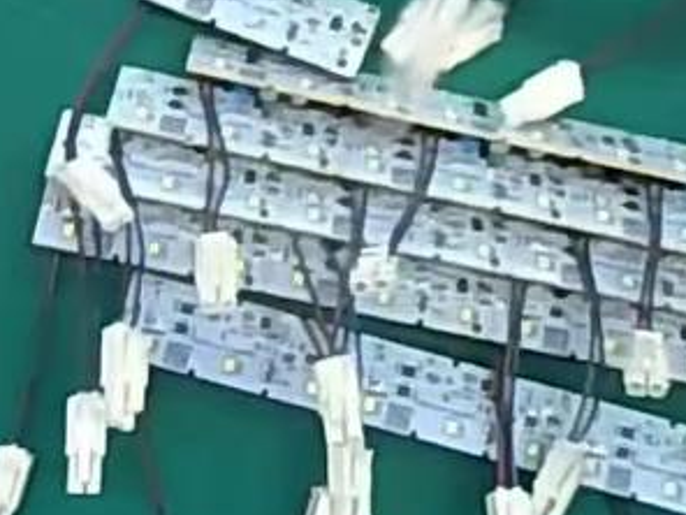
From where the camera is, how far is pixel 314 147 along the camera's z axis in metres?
0.358

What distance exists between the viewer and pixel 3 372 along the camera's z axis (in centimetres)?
38.3

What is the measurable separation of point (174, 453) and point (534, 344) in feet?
0.343

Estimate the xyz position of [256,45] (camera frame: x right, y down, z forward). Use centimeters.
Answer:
(-2.4, -5.8, 35.6)

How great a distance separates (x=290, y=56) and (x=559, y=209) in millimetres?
85

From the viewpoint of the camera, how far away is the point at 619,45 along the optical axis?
0.383 meters

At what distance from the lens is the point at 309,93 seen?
0.356m

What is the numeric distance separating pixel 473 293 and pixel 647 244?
4.8cm

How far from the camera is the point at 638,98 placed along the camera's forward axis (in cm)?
38.5

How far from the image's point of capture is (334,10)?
0.363m

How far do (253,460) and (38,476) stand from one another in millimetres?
61

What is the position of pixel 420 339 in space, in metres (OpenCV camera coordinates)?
(0.021, 0.023, 0.366)

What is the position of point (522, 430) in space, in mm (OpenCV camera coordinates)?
(50, 49, 375)

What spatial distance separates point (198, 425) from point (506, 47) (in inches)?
5.47

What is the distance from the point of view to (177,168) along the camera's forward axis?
1.172ft

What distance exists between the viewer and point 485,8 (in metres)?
0.368

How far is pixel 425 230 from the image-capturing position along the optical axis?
0.363 metres

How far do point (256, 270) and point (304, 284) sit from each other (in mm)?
14
